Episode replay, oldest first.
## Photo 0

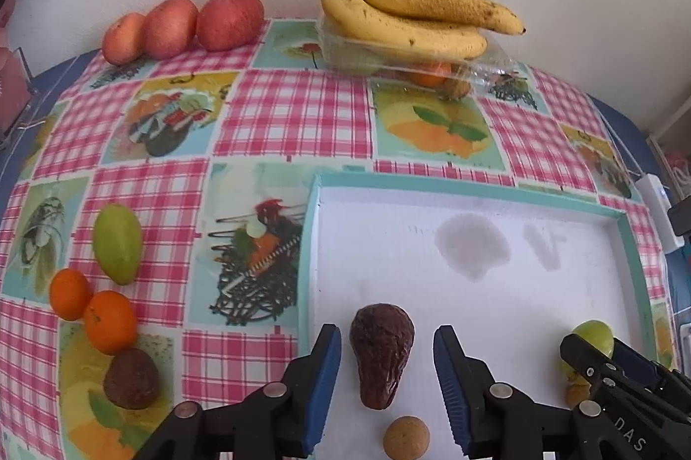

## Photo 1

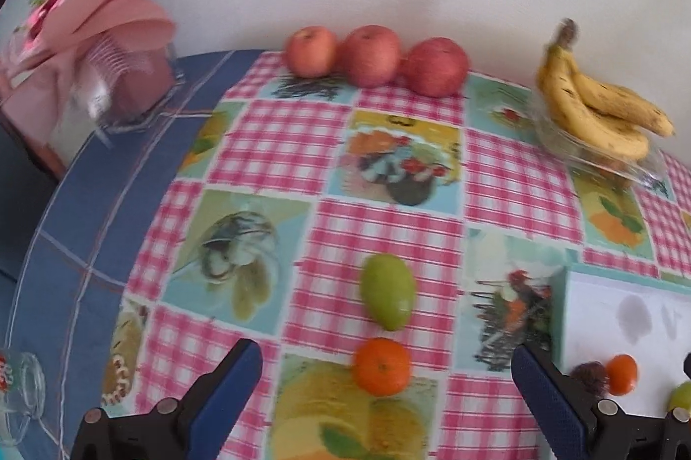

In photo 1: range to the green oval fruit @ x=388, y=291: 195 mm
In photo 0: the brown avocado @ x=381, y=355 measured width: 29 mm
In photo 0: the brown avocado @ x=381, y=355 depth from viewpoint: 144 mm
